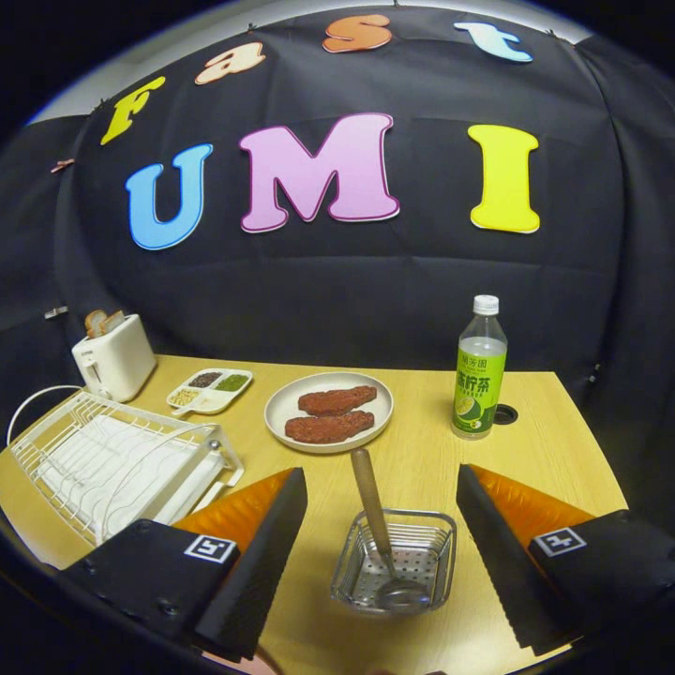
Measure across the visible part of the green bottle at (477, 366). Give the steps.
Actual span ≈ 5.5 cm
Edges: (457, 365), (503, 369)
Span in pixels = √((503 − 457)² + (369 − 365)²) = 46 px
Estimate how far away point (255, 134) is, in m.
0.472
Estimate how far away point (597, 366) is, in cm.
69.1
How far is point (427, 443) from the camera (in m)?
0.389
